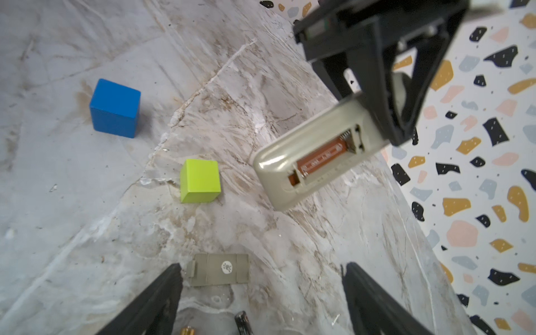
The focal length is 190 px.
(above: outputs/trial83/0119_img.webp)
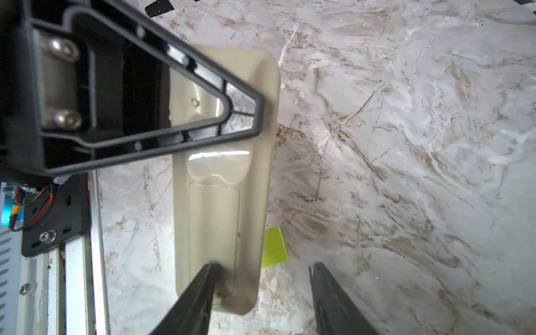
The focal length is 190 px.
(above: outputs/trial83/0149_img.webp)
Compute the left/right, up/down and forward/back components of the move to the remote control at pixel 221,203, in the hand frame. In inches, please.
0.7 in left, 1.3 in up and 0.4 in forward.
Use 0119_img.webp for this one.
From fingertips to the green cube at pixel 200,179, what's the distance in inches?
3.9 in from the fingertips.
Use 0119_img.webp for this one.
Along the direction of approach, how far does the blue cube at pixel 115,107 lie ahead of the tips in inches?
The blue cube at pixel 115,107 is 3.8 in ahead.
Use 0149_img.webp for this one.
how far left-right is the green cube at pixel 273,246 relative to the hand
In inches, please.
About 0.5 in right.
